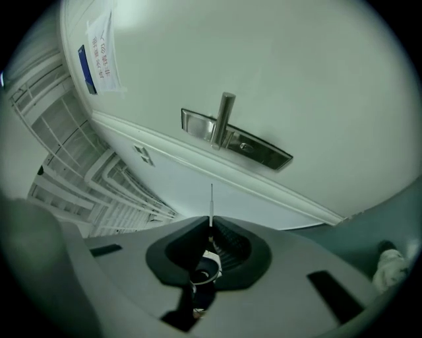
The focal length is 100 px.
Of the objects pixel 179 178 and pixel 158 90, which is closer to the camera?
pixel 158 90

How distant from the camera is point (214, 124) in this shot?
24.1 centimetres

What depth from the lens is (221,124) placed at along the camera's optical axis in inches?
6.86

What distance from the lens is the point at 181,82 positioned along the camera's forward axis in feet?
0.612

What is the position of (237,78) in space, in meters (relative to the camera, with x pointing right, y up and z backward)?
(0.049, 0.172, -0.149)

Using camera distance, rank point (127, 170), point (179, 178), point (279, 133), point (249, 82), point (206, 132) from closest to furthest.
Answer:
point (249, 82), point (279, 133), point (206, 132), point (179, 178), point (127, 170)

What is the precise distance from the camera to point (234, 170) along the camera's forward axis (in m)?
0.367

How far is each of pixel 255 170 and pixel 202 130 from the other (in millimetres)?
221

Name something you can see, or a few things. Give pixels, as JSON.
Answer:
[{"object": "key", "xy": [211, 200]}]

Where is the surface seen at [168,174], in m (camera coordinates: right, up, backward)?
(-0.319, -0.053, -0.715)

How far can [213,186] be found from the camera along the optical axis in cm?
56.3

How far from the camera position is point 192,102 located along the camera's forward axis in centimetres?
22.2

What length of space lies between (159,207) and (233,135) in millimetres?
3418

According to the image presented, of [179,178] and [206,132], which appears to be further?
[179,178]

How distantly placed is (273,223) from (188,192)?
32.35 inches

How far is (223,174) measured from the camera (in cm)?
39.6

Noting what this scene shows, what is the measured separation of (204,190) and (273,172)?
1.529 ft

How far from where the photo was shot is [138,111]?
29.8 centimetres
